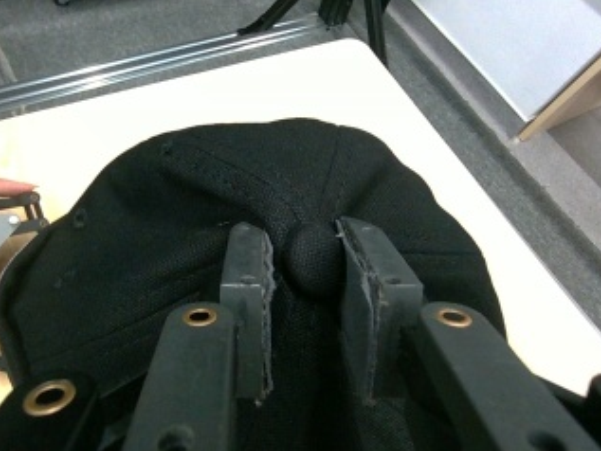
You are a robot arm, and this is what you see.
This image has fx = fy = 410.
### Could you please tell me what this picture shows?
A gripper's two dark fingers are positioned on either side of the fabric-covered button on top of a black cap, which lies on a white table.

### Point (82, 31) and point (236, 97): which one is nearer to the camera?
Comparing point (82, 31) and point (236, 97), the smaller distance from the camera belongs to point (236, 97).

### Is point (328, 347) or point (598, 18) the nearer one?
Measured from the camera, the closer of point (328, 347) and point (598, 18) is point (328, 347).

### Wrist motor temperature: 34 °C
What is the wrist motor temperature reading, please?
It is 34 °C.

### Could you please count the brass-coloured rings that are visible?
There are three brass-coloured rings visible.

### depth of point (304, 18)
Along the camera's viewing axis, point (304, 18) is 149 cm out.

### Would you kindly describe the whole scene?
A black cap rests on a white tabletop, with a gripper's worn, dark fingers on either side of the round button at its crown. Grey carpet and a shiny metal strip can be seen beyond the table, along with some thin black legs at the top. Part of a person's hand is just visible at the left edge.

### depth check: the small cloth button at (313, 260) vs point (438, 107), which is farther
Between the small cloth button at (313, 260) and point (438, 107), the greater distance from the camera belongs to point (438, 107).

